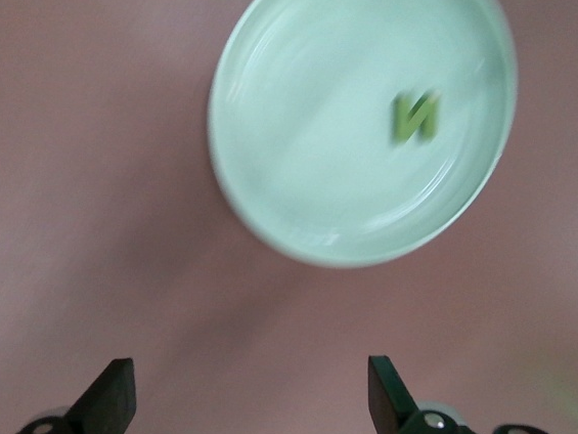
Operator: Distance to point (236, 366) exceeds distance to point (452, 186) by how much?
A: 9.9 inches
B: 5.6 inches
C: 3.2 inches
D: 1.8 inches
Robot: D
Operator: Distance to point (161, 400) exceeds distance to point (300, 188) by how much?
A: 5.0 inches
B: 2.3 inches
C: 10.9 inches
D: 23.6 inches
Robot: B
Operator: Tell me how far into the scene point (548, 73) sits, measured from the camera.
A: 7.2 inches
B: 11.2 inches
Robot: B
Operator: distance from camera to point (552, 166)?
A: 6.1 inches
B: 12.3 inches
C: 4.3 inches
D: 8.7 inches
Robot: B
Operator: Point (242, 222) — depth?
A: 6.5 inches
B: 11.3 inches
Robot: B
